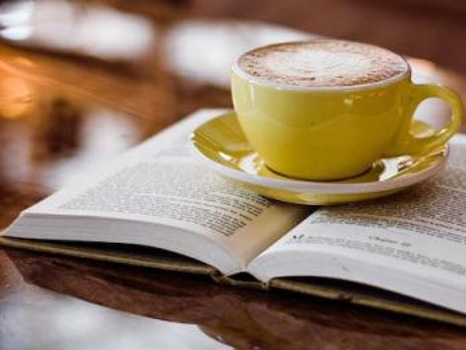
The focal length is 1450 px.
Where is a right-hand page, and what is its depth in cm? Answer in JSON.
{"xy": [459, 216], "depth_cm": 79.6}
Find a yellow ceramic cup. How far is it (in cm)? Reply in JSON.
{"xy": [335, 124], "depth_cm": 79.2}
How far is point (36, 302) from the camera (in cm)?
73.8
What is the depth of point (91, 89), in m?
1.040
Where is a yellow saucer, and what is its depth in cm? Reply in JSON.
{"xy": [279, 187], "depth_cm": 78.5}
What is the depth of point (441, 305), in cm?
72.5
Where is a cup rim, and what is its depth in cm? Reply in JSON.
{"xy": [319, 87], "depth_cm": 78.3}
